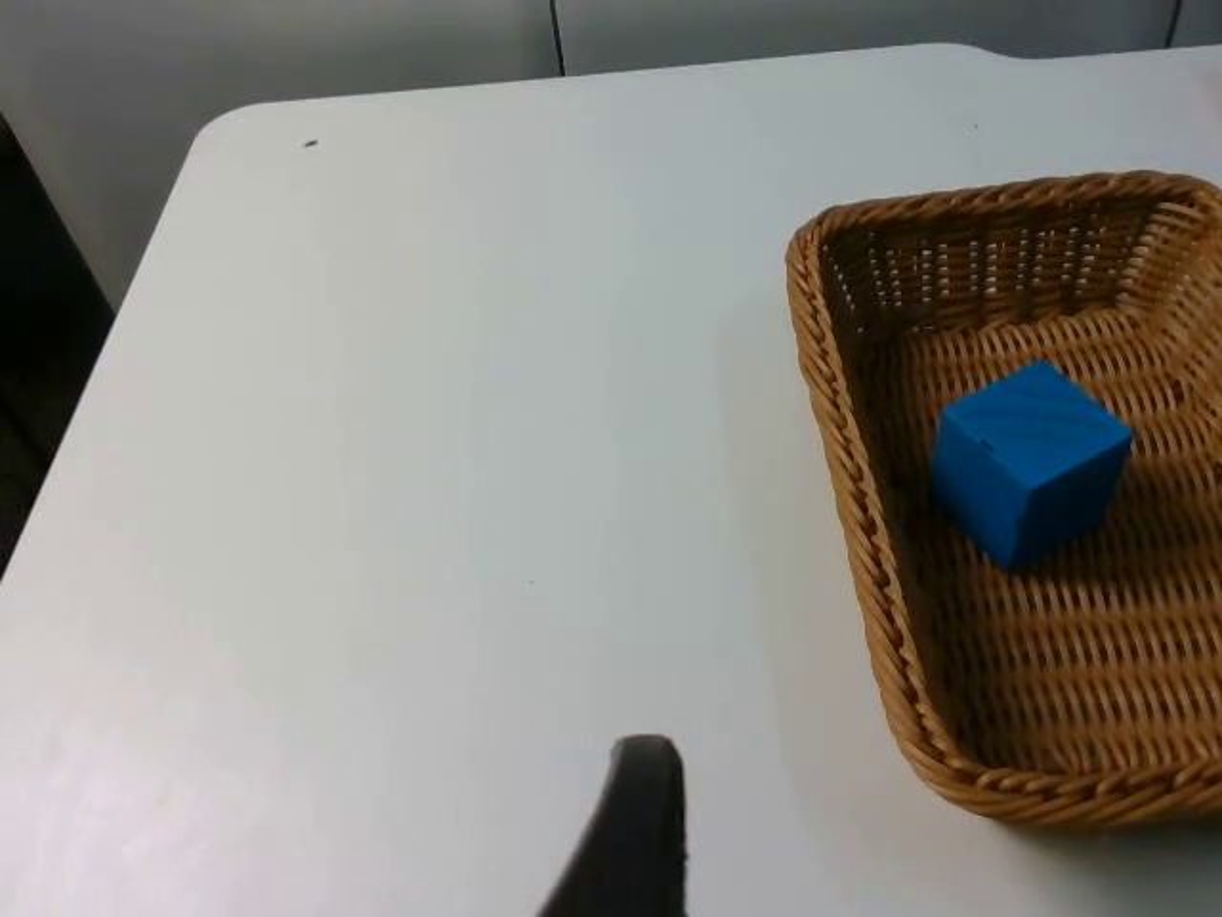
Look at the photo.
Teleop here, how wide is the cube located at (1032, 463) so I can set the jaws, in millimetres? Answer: 73 millimetres
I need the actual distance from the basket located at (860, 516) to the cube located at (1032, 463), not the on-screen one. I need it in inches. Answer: 2.7 inches or so.
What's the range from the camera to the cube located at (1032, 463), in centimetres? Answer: Looks like 43.3 centimetres.
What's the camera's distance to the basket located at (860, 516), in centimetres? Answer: It's roughly 42.4 centimetres from the lens.
